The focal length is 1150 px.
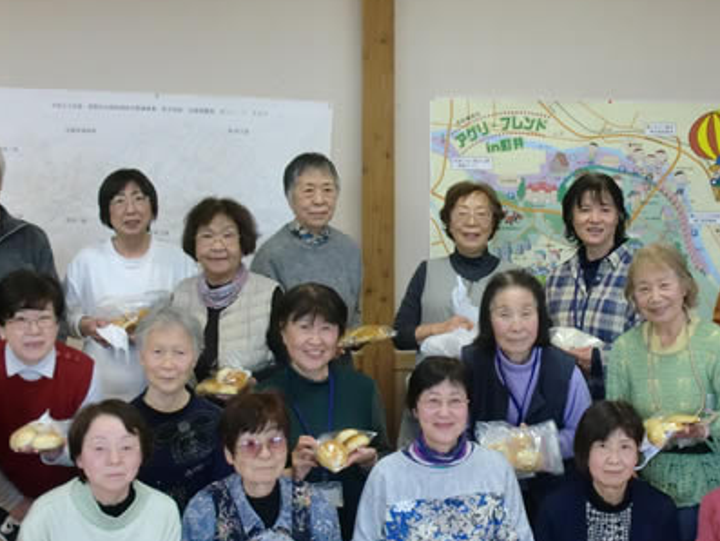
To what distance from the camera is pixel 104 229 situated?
486cm

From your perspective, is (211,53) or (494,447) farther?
(211,53)

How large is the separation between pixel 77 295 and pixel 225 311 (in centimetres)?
56

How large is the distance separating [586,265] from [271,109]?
64.7 inches

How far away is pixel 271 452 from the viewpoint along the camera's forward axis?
314cm

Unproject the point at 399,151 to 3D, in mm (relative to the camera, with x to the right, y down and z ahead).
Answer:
(169, -492, 4807)

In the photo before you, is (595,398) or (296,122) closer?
(595,398)

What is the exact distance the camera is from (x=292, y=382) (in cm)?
357

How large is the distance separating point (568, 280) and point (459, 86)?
1.28 meters

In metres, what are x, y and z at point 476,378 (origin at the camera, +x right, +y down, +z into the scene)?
(0.36, 0.33, 3.53)

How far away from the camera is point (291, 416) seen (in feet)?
11.5

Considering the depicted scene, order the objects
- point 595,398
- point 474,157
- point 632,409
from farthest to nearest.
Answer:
point 474,157
point 595,398
point 632,409

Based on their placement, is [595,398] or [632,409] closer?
[632,409]

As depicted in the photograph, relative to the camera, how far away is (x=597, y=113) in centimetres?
477

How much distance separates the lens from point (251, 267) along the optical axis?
4174mm

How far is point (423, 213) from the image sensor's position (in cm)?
481

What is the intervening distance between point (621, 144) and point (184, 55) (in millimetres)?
1844

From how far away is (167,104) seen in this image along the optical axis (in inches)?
191

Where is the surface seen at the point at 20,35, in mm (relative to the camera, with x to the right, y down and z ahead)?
(-1362, -951, 4911)

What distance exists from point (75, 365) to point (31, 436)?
38 cm

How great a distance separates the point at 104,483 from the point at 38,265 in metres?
1.32

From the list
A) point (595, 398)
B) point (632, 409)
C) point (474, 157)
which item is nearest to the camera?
point (632, 409)

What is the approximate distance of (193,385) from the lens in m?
3.59
